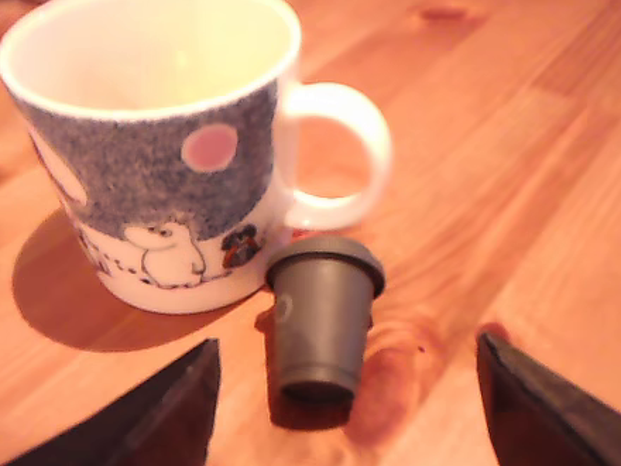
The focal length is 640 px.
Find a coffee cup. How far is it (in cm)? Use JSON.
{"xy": [147, 137], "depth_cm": 15.2}
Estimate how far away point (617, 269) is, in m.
0.22
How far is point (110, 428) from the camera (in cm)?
9.5
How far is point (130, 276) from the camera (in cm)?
19.4
